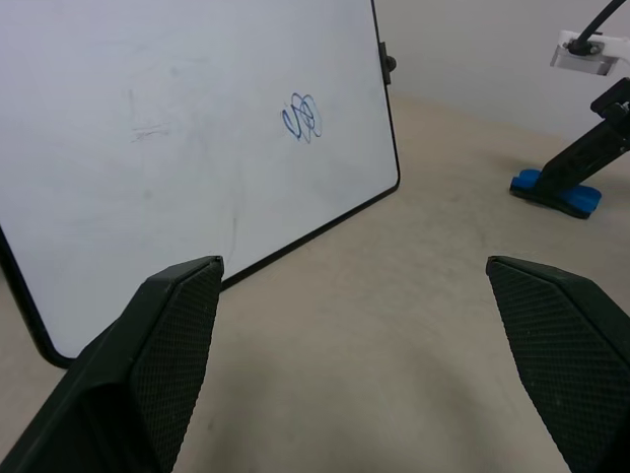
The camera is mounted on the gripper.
Input: Distance of the point at (393, 421) from camera < 2.5 inches? Write 1 for yes and 0 for no.
Output: 0
Input: From this vantage point, how far off is the point at (339, 310)? Round it. Tell me briefly.
Output: Estimated at 8 inches.
Input: Which of the two, the point at (492, 442) or the point at (132, 450), is further from the camera? Tell me briefly.
Output: That's the point at (492, 442).
Input: Find how much deeper the point at (357, 52) is than the point at (223, 43) in this image. Round it. Tell me briefly.
Output: Depth difference is 4 inches.
Input: Can you estimate how far the point at (132, 450) is from the point at (492, 442)? Round it. Tell me briefly.
Output: Straight line: 5 inches.
Input: Say how far the point at (357, 52) is from the point at (223, 43). Round it. Tell me briefly.
Output: 5 inches
